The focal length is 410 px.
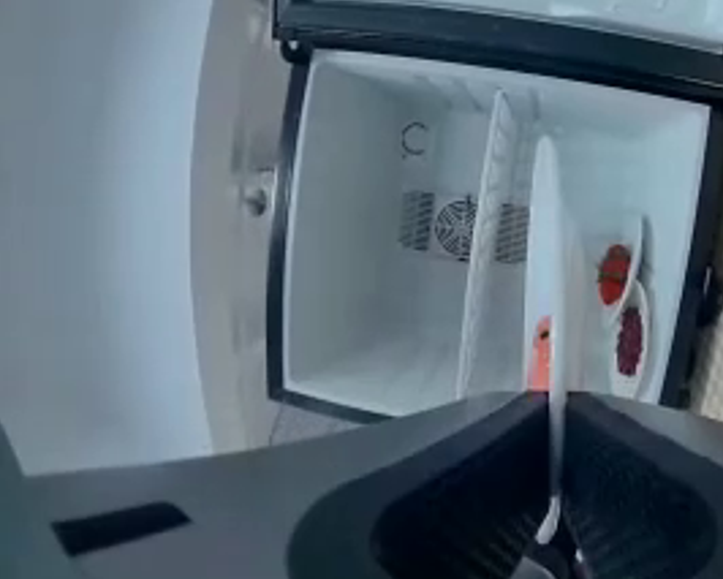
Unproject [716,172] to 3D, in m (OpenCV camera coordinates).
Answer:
(0.327, -0.102, 0.277)

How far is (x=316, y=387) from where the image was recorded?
52.1 cm

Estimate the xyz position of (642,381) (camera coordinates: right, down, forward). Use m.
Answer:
(0.291, 0.117, 0.381)

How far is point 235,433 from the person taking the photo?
202.0 centimetres

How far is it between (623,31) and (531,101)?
166 mm

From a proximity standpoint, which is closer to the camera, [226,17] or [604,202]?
[604,202]

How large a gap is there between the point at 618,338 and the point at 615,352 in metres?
0.019

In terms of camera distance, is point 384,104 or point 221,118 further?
point 221,118

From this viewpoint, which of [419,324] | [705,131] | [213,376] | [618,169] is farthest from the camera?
[213,376]

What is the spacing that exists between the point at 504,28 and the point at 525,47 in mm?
25

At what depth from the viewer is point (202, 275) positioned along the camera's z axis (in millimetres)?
1715

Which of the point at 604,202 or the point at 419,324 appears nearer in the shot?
the point at 604,202

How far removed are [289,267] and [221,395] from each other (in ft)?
5.252

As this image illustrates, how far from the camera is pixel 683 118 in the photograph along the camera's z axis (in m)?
0.295

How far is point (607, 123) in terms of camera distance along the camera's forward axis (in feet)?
1.366

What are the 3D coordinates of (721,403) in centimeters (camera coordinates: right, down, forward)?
(33.6, 13.8, 30.6)

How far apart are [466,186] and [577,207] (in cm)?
16.9

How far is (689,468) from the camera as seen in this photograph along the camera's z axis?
54 millimetres

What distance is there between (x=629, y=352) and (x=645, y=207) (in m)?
0.184

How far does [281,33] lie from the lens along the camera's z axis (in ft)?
1.244

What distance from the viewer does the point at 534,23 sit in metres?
0.268

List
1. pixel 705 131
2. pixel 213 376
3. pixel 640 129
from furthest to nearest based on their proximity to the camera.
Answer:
pixel 213 376
pixel 640 129
pixel 705 131

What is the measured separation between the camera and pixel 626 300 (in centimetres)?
42.4
